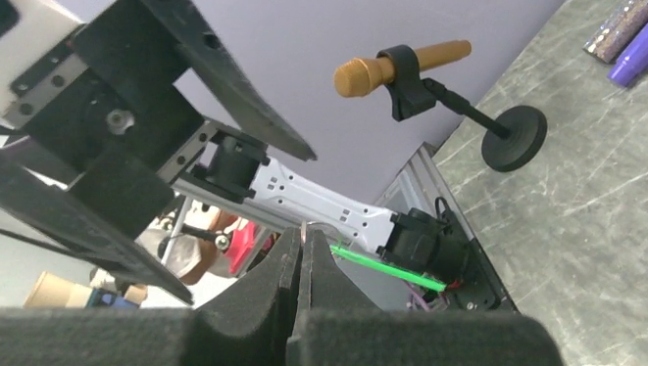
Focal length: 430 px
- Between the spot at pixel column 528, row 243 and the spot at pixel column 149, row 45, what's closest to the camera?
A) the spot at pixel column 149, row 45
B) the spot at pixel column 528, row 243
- A) the spot at pixel column 149, row 45
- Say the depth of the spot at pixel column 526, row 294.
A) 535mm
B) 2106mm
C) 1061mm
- A) 535mm
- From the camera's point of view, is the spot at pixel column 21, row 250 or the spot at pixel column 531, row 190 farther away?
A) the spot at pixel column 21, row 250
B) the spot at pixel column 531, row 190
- A) the spot at pixel column 21, row 250
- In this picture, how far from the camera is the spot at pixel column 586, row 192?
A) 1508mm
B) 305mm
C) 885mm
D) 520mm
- D) 520mm
